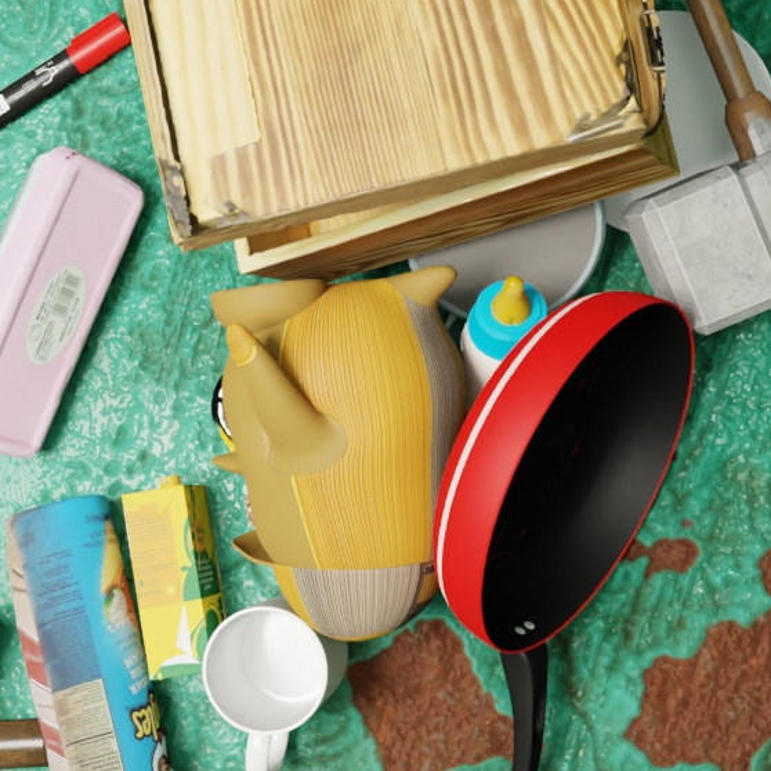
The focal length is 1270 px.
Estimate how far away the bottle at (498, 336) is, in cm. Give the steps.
Edge pixels: (545, 299), (467, 390)
True size: about 6.9 cm
Apparent size = sqrt((545 - 467)^2 + (390 - 299)^2) = 120 px
Distance = focal length * true size / apparent size = 1270 * 6.9 / 120 = 73.0 cm
